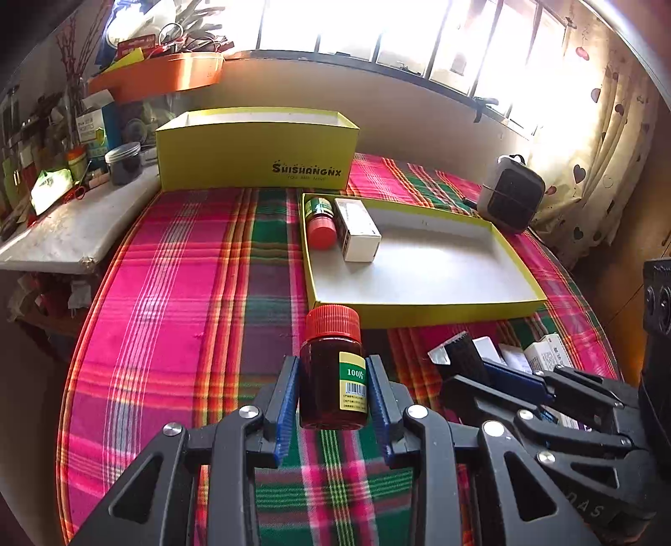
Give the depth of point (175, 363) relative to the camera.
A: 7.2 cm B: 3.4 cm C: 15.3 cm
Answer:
C
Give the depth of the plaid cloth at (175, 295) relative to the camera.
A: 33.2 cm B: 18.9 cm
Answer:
B
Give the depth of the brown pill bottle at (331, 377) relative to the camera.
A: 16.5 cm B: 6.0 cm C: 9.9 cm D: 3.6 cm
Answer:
C
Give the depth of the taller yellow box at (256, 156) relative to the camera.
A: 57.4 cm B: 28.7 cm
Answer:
B
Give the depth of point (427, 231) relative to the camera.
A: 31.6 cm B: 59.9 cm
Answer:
A
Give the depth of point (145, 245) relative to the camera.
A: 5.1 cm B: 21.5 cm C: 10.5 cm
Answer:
B
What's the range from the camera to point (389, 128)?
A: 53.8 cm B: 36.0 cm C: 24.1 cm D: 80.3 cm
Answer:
A
